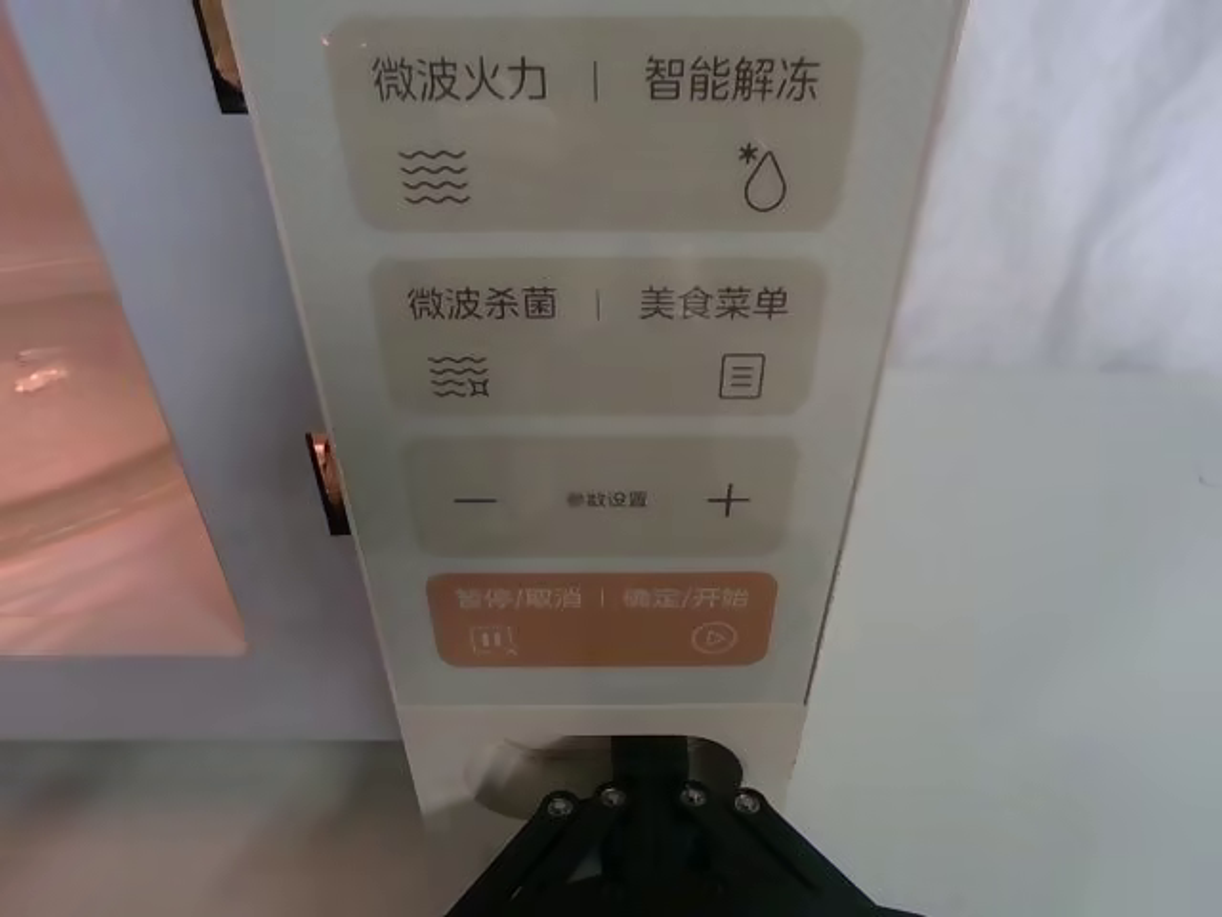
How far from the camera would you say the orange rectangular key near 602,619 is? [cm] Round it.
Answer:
13 centimetres
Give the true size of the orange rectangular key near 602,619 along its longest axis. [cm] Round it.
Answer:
6 centimetres
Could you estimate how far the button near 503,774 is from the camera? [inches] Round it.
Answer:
6 inches
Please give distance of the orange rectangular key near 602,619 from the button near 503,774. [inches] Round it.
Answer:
2 inches
